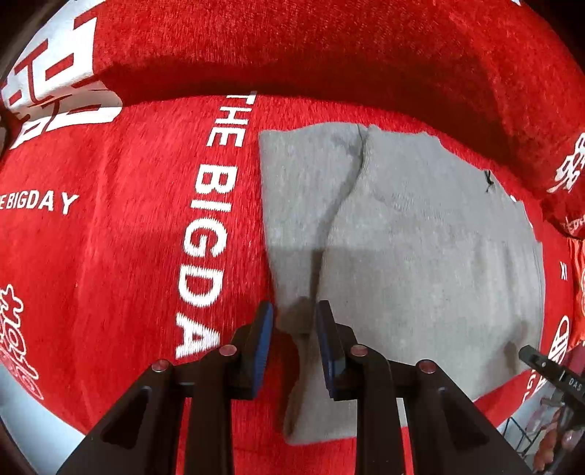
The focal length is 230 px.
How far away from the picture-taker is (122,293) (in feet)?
0.465

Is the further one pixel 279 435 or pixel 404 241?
pixel 404 241

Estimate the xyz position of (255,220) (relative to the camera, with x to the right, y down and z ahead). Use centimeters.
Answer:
(-2.9, -2.1, 16.6)

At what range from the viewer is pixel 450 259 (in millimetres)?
186

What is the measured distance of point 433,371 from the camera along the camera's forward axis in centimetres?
6.5

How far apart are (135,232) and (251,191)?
0.339 feet

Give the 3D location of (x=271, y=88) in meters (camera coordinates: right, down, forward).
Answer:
(-0.024, -0.165, 0.191)

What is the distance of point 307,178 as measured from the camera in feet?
0.575

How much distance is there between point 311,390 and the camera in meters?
0.128

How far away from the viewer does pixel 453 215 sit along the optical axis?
0.199 metres

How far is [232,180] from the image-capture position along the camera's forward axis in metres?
0.171

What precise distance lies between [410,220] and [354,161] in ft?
0.241

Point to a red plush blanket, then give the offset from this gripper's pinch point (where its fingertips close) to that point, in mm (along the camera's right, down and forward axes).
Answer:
(109,255), offset (-160, -28, 17)

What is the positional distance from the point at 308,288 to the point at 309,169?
0.310 ft

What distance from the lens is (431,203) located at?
19.6 centimetres

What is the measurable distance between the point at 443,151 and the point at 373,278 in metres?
0.195
